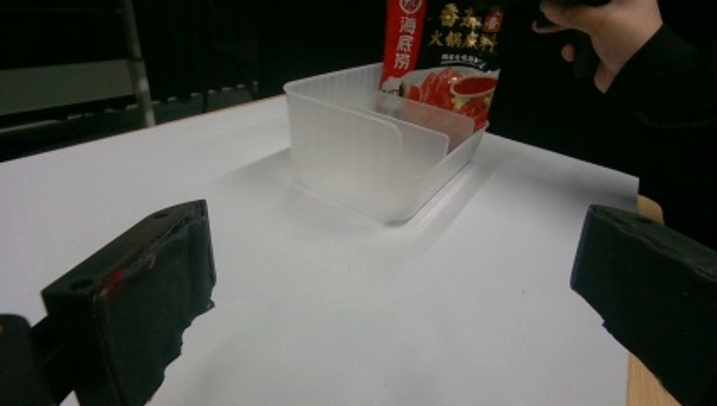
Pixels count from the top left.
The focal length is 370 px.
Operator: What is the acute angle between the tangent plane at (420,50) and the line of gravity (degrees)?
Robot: 10°
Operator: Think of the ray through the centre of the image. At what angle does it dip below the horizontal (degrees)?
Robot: 32°
